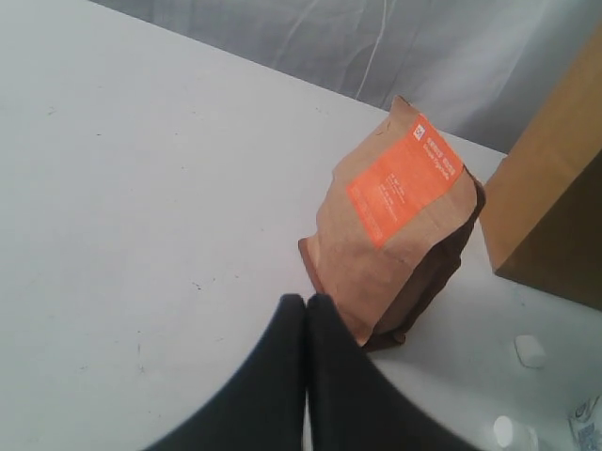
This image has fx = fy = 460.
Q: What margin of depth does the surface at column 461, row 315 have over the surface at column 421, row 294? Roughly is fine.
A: approx. 4 inches
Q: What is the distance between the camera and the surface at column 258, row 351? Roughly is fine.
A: approx. 3 inches
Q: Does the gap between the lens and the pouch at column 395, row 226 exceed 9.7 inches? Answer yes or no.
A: yes
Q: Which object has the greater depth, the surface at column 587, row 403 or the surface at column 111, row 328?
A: the surface at column 587, row 403
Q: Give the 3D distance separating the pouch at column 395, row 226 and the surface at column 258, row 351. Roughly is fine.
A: approx. 10 inches
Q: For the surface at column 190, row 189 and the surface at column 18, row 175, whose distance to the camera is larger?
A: the surface at column 190, row 189
